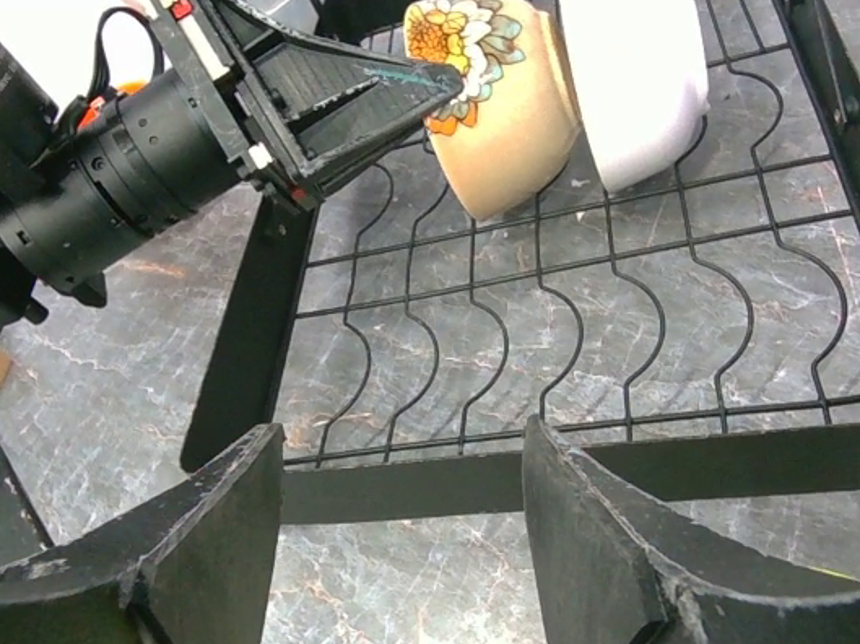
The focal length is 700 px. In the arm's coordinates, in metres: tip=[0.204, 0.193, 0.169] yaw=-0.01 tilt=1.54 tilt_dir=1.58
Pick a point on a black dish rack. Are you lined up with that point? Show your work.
Black dish rack: at (712, 314)
Going straight down, the gripper lands at: (556, 639)
Gap right in the image ≈ 0.090 m
Gap up in the image ≈ 0.135 m
Image right, in the arm's axes = (cos(yaw), sin(yaw)) = (cos(-0.01), sin(-0.01)) = (1.000, -0.010)
Image up, in the arm's axes = (-sin(yaw), cos(yaw)) = (0.010, 1.000)
Move = gap right * image right + gap up * image up = 0.090 * (1.000, -0.010) + 0.135 * (0.010, 1.000) = (0.091, 0.134) m
Goal = tip + move = (0.204, 0.193) + (0.091, 0.134) = (0.295, 0.327) m
Length of the move = sqrt(0.091^2 + 0.134^2) = 0.162 m
Lined up (within 0.02 m)? 0.162 >= 0.02, so no
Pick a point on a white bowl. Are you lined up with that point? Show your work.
White bowl: at (629, 18)
Going straight down, the gripper lands at: (556, 639)
Gap right in the image ≈ 0.081 m
Gap up in the image ≈ 0.218 m
Image right, in the arm's axes = (cos(yaw), sin(yaw)) = (cos(-0.01), sin(-0.01)) = (1.000, -0.010)
Image up, in the arm's axes = (-sin(yaw), cos(yaw)) = (0.010, 1.000)
Move = gap right * image right + gap up * image up = 0.081 * (1.000, -0.010) + 0.218 * (0.010, 1.000) = (0.083, 0.217) m
Goal = tip + move = (0.204, 0.193) + (0.083, 0.217) = (0.287, 0.410) m
Length of the move = sqrt(0.083^2 + 0.217^2) = 0.232 m
Lined up (within 0.02 m)? 0.232 >= 0.02, so no
